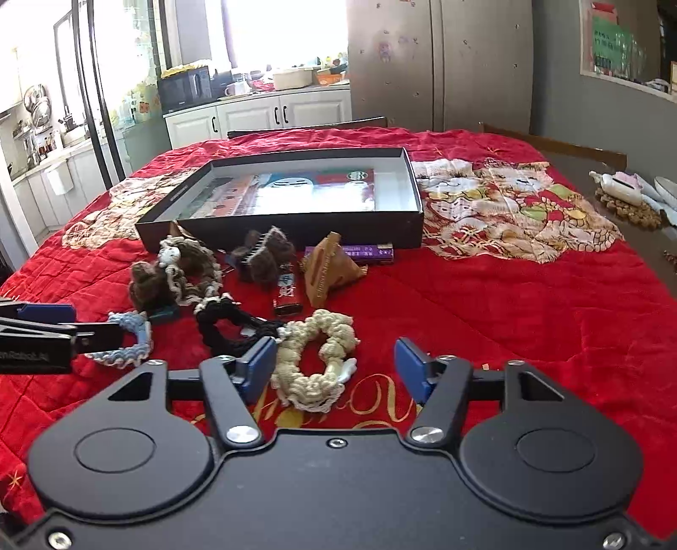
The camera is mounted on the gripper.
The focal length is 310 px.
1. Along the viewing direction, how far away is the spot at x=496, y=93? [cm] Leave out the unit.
120.5
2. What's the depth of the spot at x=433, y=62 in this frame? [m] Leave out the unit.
1.185
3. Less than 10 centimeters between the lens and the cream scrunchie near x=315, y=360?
No
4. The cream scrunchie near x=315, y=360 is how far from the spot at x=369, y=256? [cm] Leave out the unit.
11.5
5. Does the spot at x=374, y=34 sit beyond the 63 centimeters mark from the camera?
Yes
